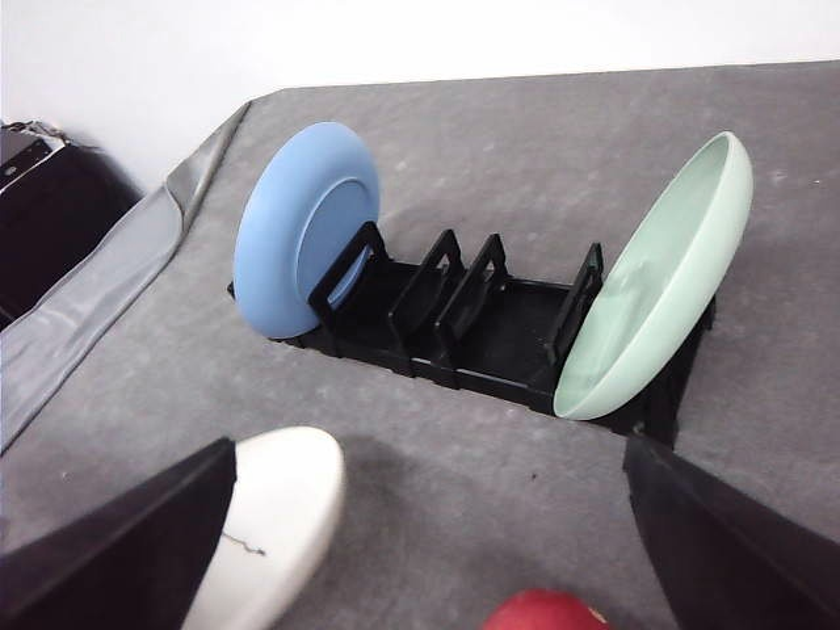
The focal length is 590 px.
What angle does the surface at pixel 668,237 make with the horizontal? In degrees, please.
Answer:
65
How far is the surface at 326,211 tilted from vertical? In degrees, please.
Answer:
21
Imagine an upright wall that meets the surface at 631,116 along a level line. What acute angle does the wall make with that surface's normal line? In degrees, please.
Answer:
0
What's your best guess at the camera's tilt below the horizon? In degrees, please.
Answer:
43
